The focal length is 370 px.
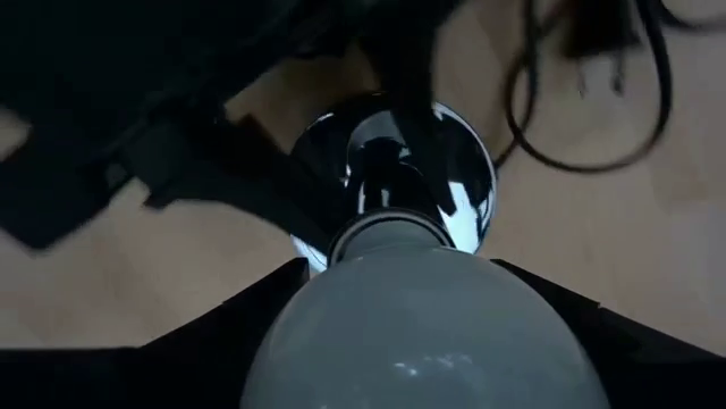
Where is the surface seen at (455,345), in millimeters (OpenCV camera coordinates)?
(18, 27, 71)

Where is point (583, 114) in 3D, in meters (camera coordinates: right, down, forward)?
(0.118, -0.048, 0.191)

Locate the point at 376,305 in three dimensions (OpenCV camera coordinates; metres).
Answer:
(0.003, 0.022, 0.079)

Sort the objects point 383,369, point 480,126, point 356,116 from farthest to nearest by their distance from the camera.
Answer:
1. point 480,126
2. point 356,116
3. point 383,369

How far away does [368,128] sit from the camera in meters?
0.164

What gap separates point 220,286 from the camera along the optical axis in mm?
228

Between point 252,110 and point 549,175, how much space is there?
0.546ft

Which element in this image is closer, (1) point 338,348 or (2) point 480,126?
(1) point 338,348

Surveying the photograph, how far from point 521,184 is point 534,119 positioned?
0.117 feet

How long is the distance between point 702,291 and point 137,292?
1.150 feet

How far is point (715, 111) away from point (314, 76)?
0.210 meters

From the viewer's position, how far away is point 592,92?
7.39 inches

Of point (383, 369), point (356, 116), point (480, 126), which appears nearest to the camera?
point (383, 369)

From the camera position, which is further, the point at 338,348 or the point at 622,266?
the point at 622,266

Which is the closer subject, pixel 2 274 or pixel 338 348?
pixel 338 348

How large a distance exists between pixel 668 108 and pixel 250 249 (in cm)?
24.3

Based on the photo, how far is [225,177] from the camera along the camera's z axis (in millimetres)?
129

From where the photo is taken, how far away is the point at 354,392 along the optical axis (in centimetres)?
6.8

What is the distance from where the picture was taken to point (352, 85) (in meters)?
0.187

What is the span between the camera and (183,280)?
22.7 cm

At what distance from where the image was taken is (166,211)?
0.696ft

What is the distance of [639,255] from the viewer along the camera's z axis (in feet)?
0.702

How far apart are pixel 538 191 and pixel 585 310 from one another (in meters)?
0.134
